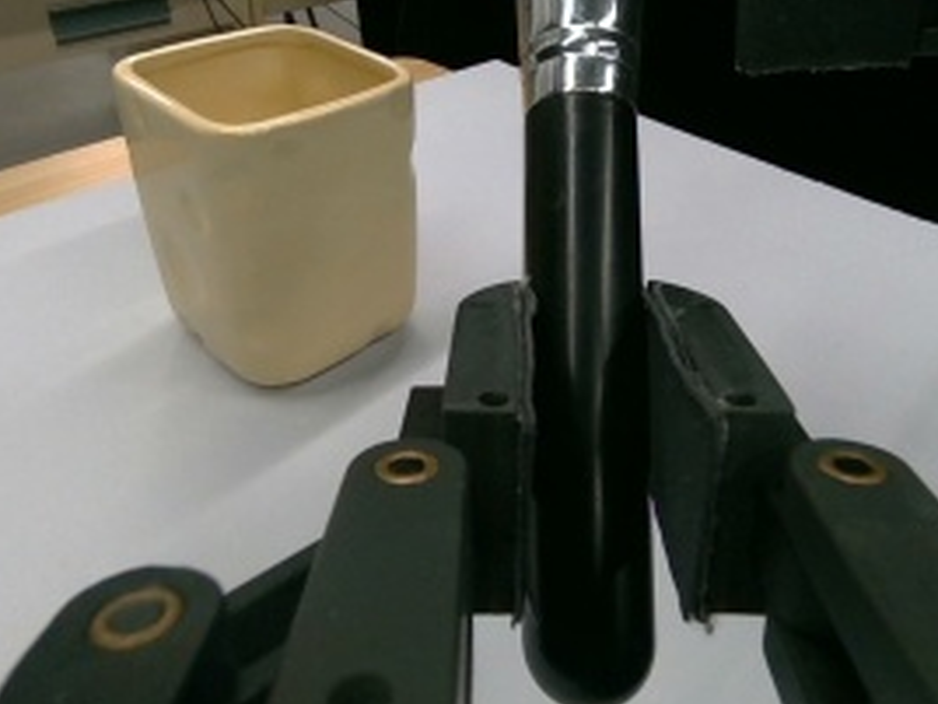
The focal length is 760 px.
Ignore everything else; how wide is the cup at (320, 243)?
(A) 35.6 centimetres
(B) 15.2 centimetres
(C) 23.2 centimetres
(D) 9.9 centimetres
D
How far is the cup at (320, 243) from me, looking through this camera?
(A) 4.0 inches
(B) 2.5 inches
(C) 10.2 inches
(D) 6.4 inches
C
